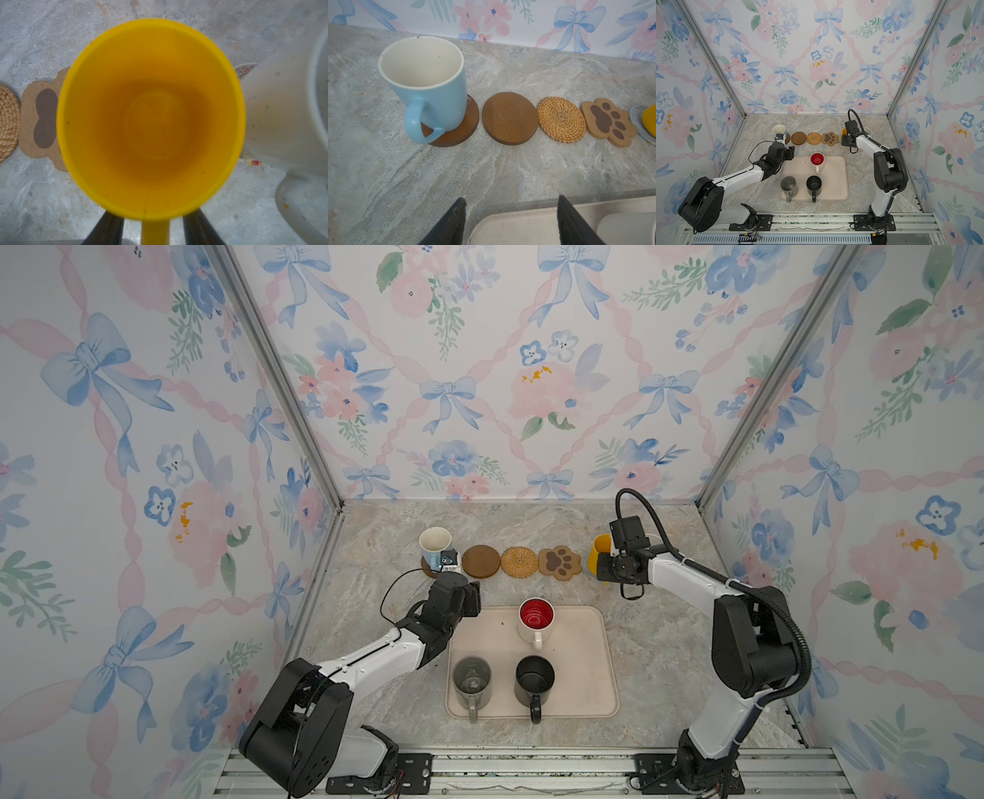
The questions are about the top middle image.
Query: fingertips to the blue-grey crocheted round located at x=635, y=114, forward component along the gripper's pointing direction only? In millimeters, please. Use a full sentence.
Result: Along the gripper's pointing direction, the blue-grey crocheted round located at x=635, y=114 lies ahead of the fingertips by 238 mm.
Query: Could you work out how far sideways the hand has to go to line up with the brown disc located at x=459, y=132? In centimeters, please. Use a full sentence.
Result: The horizontal offset in the image from the tool tip to the brown disc located at x=459, y=132 is 7.9 cm left.
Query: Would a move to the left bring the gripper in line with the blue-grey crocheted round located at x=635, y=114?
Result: no
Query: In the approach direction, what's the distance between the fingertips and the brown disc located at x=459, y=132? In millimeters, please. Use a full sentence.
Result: The approach depth from the fingertips to the brown disc located at x=459, y=132 is about 140 mm.
